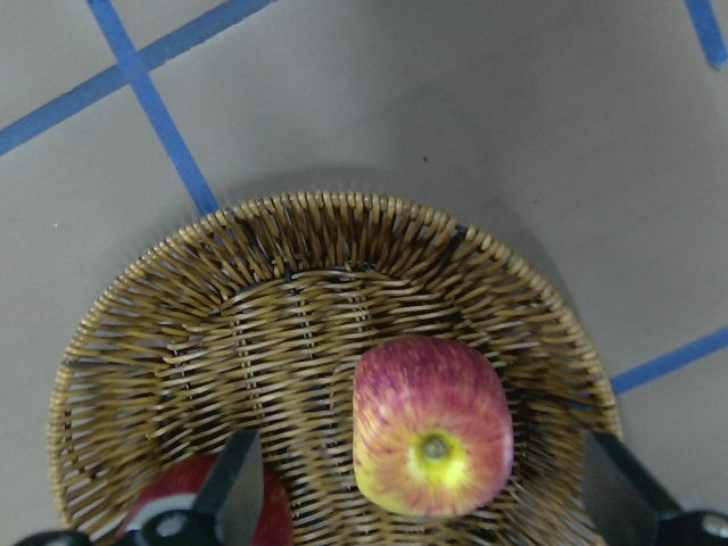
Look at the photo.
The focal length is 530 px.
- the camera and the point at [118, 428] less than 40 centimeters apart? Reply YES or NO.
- YES.
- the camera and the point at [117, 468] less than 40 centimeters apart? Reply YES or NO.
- YES.
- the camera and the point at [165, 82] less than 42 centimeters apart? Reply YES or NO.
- YES.
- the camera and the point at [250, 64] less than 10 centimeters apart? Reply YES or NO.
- NO.
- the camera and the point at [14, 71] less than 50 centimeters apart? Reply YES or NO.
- YES.
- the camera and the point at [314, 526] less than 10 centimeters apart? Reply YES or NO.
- NO.
